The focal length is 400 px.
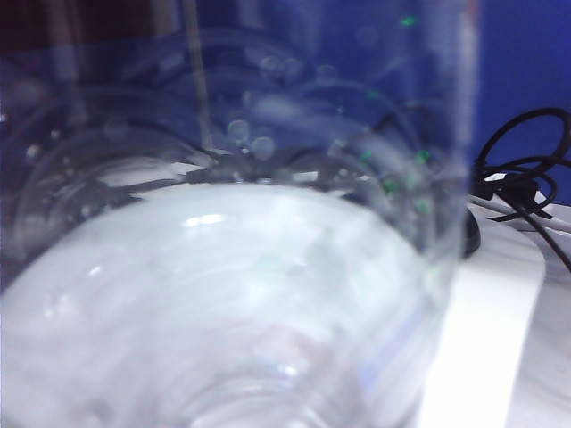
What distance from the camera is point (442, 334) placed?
0.707 ft

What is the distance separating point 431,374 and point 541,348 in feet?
0.279

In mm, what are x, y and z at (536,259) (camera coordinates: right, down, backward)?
(161, 29, -269)

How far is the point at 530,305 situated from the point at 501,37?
0.937 ft

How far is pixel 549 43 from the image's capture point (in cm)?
37.3

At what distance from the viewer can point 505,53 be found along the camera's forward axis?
0.396 m

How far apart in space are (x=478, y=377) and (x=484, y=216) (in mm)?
162

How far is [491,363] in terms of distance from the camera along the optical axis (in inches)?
7.81

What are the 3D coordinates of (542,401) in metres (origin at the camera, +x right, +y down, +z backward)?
(0.126, 0.094, -0.205)

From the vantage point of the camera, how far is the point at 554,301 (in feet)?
0.860

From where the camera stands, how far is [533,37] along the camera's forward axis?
380 millimetres

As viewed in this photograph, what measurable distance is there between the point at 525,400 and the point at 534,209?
17.1 centimetres

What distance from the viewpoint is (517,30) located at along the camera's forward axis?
38.6cm

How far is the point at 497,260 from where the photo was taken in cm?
26.9

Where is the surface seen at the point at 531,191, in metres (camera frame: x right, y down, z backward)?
(0.199, -0.020, -0.340)

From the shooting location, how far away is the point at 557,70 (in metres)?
0.375
